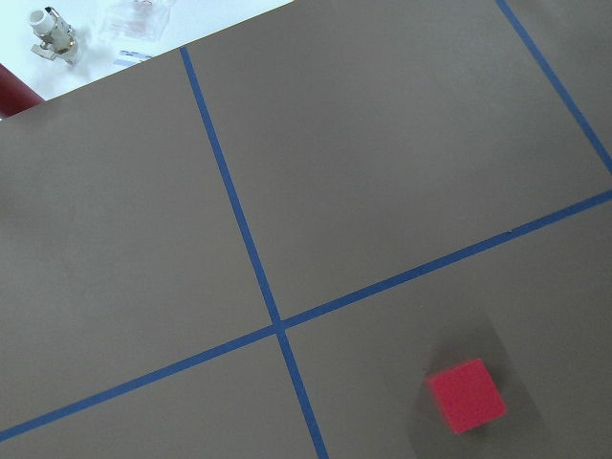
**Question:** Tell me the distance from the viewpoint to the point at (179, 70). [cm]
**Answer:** 58.5 cm.

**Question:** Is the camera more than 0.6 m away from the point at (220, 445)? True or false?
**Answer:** False.

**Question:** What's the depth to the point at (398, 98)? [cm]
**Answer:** 53.4 cm.

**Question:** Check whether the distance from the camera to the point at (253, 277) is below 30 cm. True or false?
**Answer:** False.

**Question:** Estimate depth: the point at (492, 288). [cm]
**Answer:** 46.1 cm.

